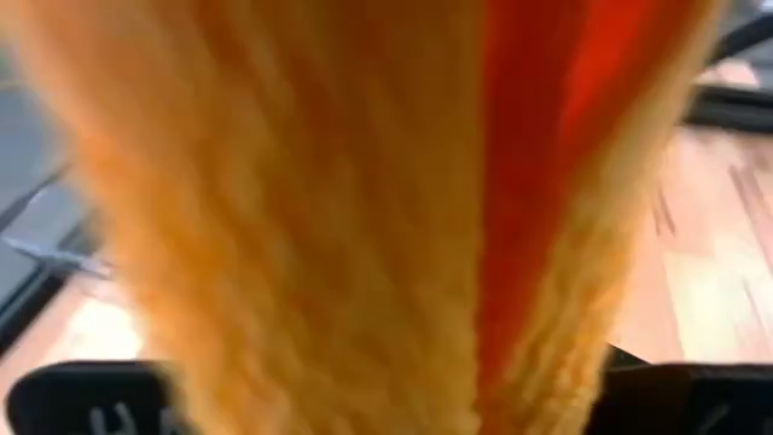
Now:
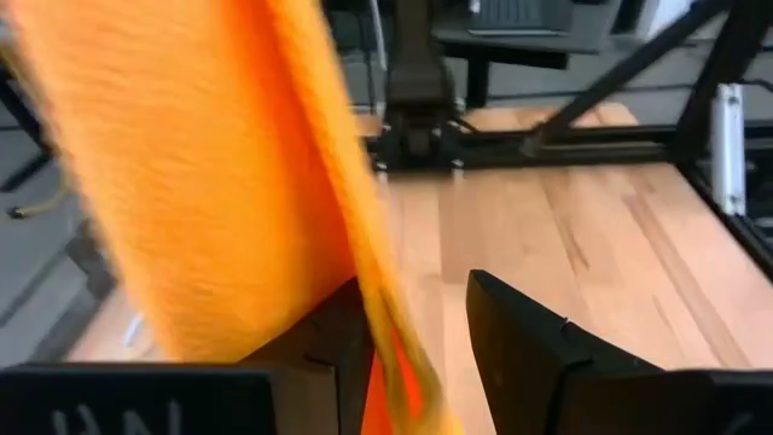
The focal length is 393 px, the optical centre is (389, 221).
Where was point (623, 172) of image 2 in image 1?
[733, 142]
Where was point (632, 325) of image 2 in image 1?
[714, 302]
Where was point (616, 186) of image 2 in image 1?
[722, 156]
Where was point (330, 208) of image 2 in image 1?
moved
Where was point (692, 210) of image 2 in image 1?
out of view
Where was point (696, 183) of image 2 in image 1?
out of view
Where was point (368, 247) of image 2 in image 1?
moved
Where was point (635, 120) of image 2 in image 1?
[763, 87]
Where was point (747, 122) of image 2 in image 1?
out of view
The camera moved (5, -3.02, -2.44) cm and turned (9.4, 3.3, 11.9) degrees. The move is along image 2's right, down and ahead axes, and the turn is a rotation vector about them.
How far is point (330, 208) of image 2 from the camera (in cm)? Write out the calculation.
Match in image 1: it moved, so can't triangulate
Depth by eye ≈ 9.5 cm
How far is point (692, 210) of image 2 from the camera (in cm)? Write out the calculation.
Match in image 1: out of view, so can't triangulate
Depth by eye ≈ 47.8 cm
